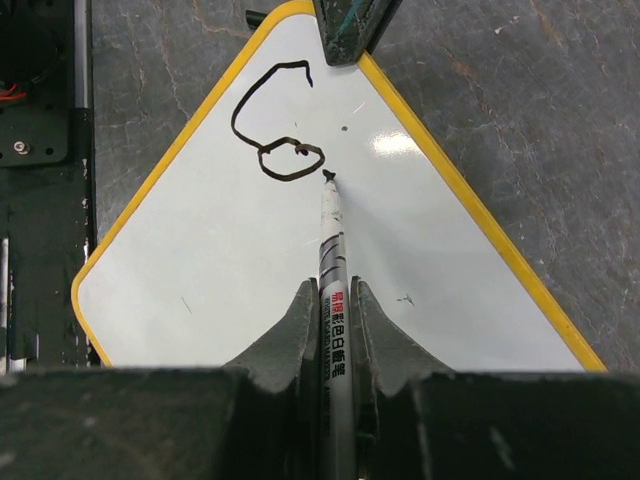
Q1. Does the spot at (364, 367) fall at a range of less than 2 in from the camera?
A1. No

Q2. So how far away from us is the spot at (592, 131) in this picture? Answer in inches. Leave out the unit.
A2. 15.2

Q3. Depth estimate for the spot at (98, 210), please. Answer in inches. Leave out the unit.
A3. 14.5

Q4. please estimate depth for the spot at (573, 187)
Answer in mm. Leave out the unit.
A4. 376

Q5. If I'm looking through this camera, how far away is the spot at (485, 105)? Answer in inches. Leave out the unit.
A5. 15.4

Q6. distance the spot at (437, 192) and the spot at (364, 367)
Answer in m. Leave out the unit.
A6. 0.108

